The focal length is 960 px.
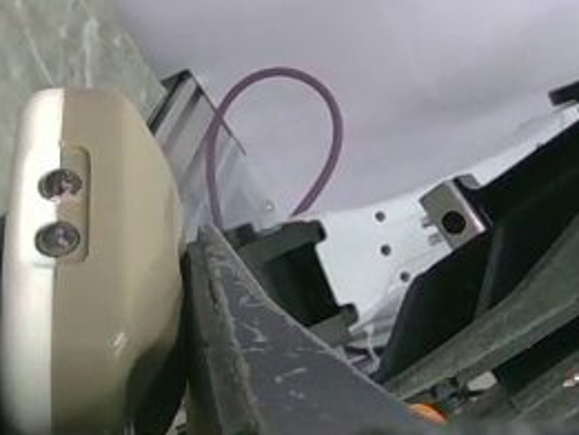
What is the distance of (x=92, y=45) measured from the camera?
26.85 inches

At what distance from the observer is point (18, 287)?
103 millimetres

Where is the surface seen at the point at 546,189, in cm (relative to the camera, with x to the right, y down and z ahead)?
(5.4, -0.7, 21.6)

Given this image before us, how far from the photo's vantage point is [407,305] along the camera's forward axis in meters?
0.21

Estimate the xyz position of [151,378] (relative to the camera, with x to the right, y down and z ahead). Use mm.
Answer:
(-16, 19, 113)

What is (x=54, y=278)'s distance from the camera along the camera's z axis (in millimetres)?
104

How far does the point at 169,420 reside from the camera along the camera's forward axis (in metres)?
0.12

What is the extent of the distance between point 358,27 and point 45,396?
2.185 ft

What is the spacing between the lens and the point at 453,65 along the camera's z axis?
751mm

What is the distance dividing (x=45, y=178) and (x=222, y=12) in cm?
65.8

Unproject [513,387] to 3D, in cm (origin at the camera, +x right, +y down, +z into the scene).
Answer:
(3.8, 2.9, 17.6)

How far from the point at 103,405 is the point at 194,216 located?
62.1 centimetres

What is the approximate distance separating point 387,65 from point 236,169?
0.496ft

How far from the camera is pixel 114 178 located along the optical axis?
113 millimetres

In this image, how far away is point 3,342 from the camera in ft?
0.34

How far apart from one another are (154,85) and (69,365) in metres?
0.66

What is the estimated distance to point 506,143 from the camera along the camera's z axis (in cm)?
77.9
